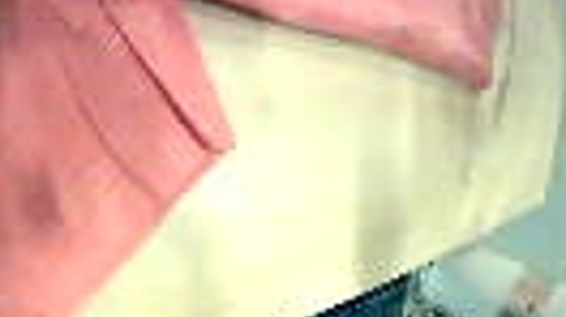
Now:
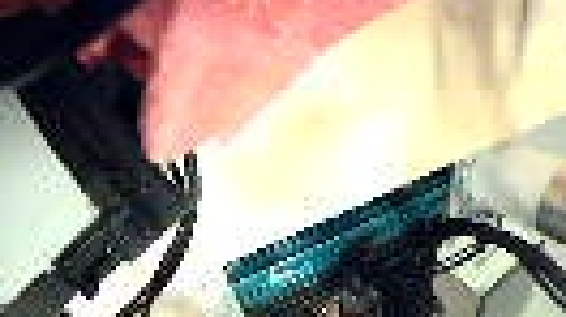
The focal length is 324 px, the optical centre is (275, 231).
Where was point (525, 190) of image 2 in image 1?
[485, 298]
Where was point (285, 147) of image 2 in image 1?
[244, 242]
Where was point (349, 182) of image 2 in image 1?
[310, 286]
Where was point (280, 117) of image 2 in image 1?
[244, 205]
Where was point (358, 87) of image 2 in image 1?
[336, 180]
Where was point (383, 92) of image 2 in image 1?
[361, 187]
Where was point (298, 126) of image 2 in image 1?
[263, 218]
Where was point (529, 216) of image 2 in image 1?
out of view
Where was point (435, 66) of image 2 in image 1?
[414, 164]
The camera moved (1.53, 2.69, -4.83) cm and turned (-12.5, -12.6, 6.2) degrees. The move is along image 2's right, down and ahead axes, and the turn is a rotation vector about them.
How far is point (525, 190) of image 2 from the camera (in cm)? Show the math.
In image 1: (485, 298)
Lens distortion: too large to triangulate
Depth by eye ≈ 32.1 cm
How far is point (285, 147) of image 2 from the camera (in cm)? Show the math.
In image 1: (244, 242)
Lens distortion: small
Corrected for the turn = (244, 242) rotated by (12.5, 12.6, -6.2) degrees = (313, 170)
Disparity in x = 313 − 285 = 28 px
Pixels from centre = 313 − 275 = 38 px
Depth = (focal length × move right − pixels from centre × move ahead) / disparity = (324 × 1.53 − 38 × (-4.83)) / 28 = (495.72 − (-183.54)) / 28 = 679.26 / 28 = 24.3 cm
